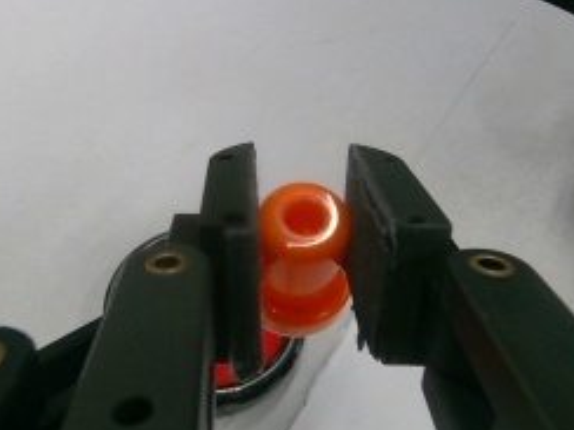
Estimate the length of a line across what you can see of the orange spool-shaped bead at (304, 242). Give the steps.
Physical size ≈ 3.2 cm
Edges: (304, 184), (304, 334)
Size in pixels = 334 − 184 = 150 px
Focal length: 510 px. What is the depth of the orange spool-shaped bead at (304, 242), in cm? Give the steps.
Distance from the camera = focal length × physical size ÷ size in pixels = 510 × 3.2 ÷ 150 = 10.9 cm
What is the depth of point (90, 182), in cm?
20.8
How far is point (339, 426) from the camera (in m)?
0.17
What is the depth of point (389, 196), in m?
0.09
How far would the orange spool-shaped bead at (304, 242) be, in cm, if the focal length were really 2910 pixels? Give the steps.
Distance from the camera = focal length × physical size ÷ size in pixels = 2910 × 3.2 ÷ 150 = 62.1 cm
